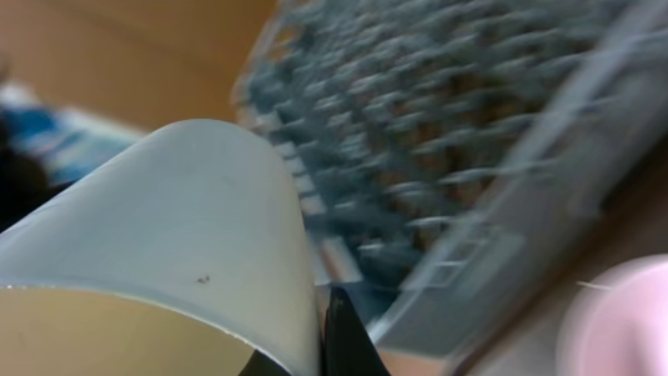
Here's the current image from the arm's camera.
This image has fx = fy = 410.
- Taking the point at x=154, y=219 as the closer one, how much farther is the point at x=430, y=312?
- 20.5 centimeters
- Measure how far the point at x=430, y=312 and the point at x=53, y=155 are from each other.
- 90.1 centimeters
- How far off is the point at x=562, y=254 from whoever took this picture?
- 29.1 centimeters
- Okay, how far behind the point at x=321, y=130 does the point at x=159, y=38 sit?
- 20.2 centimeters
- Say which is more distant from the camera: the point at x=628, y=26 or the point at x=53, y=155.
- the point at x=53, y=155
